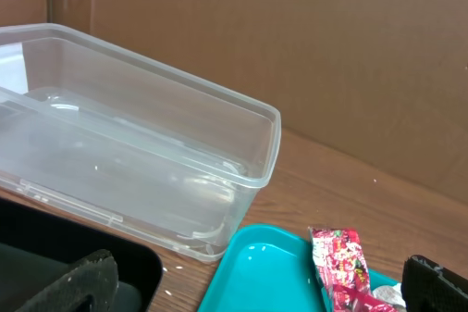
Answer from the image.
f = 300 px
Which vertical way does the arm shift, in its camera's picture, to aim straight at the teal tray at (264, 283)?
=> down
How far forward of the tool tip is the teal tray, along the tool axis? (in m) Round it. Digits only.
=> 0.14
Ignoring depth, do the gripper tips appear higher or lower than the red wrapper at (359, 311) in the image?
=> higher
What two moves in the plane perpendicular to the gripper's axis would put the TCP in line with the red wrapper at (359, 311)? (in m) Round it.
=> 0.09 right; 0.17 down
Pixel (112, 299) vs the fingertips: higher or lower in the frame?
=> lower
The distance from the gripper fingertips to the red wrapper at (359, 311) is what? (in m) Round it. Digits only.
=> 0.22
